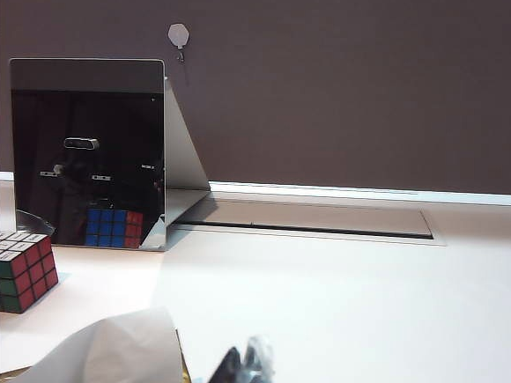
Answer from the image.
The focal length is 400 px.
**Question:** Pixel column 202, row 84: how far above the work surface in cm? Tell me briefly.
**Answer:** It's 18.1 cm up.

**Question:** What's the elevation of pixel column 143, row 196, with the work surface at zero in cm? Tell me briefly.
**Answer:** Its height is 6.3 cm.

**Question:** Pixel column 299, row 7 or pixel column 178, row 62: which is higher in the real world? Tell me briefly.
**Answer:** Pixel column 299, row 7 is higher.

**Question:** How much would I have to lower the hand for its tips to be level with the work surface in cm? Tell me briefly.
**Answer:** The tips are 18.0 cm up.

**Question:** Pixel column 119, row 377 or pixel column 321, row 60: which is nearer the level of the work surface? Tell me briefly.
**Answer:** Pixel column 119, row 377 is lower.

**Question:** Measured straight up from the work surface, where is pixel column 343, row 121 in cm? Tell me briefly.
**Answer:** Its height is 12.9 cm.

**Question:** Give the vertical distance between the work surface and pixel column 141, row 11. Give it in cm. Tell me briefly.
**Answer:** Its height is 28.3 cm.

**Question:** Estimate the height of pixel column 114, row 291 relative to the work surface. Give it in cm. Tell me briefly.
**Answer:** It's 0.0 cm up.

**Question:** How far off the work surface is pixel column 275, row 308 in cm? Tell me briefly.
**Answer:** Its height is 0.0 cm.

